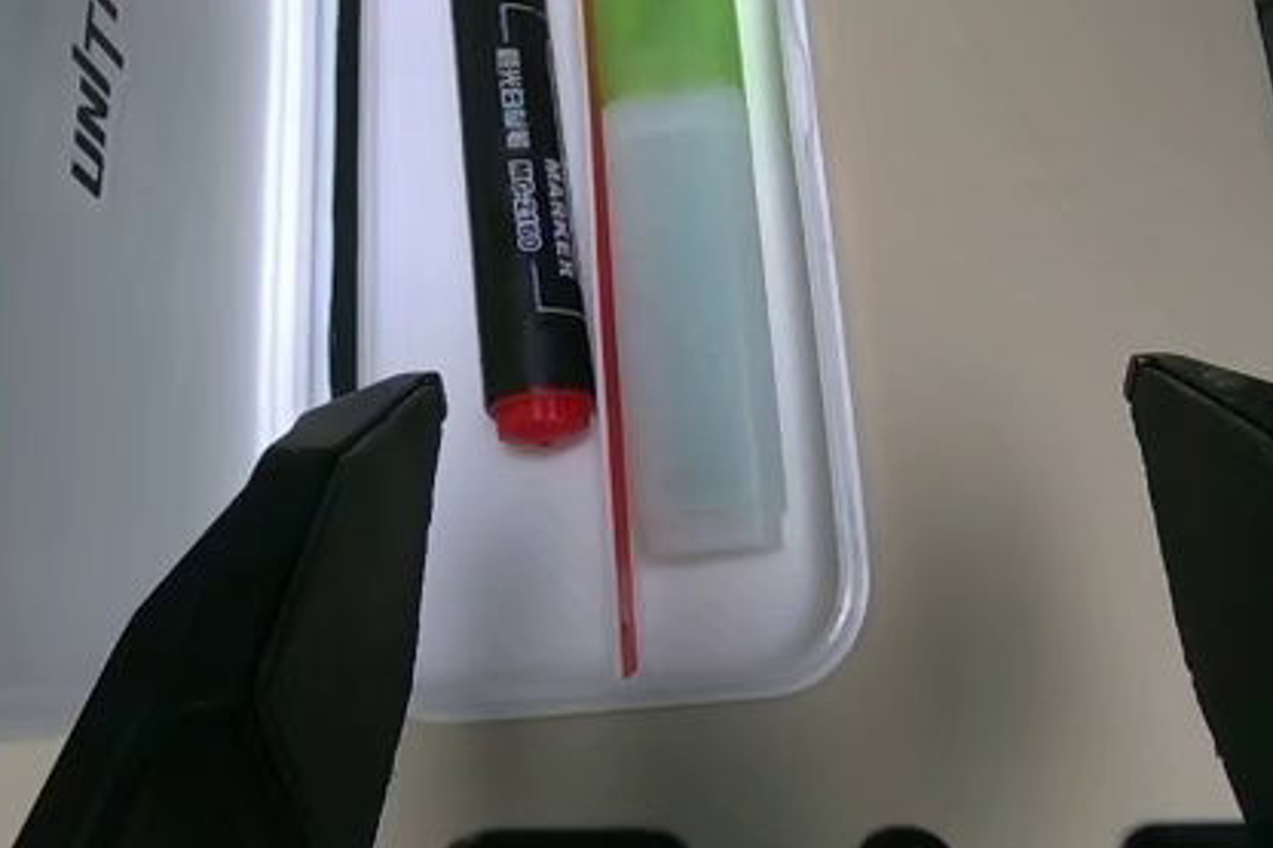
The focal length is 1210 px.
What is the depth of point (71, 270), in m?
0.158
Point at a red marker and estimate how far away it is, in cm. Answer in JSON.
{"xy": [518, 176], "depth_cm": 20.5}
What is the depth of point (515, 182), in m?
0.205
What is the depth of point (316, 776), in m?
0.086
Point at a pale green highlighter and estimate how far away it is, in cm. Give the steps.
Location: (702, 237)
Endpoints: (609, 249), (761, 234)
Apparent size = √((761 - 609)² + (249 - 234)²) = 153 px
Physical size ≈ 2.6 cm
Distance from the camera = focal length · physical size / apparent size = 1210 · 2.6 / 153 = 20.6 cm
